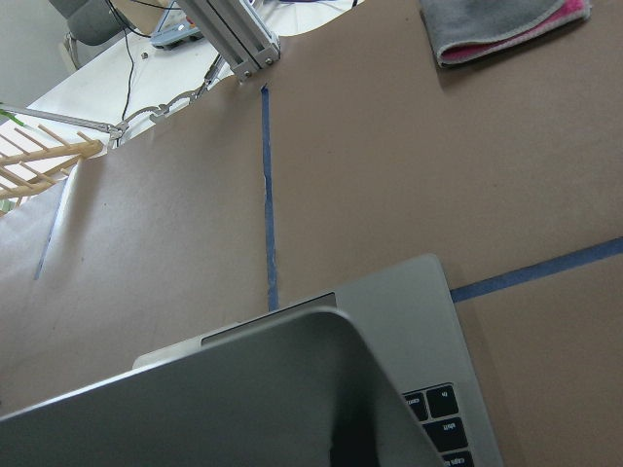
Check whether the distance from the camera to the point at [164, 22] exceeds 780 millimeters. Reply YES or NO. YES
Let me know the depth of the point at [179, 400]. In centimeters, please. The camera is 13.1 centimeters from the point at [179, 400].
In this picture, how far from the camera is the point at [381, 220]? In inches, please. Approximately 14.8 inches.
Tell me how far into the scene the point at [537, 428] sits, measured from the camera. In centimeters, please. About 25.1 centimeters from the camera.
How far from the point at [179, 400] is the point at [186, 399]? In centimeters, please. About 0.2 centimeters.
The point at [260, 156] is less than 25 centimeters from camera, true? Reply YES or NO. NO
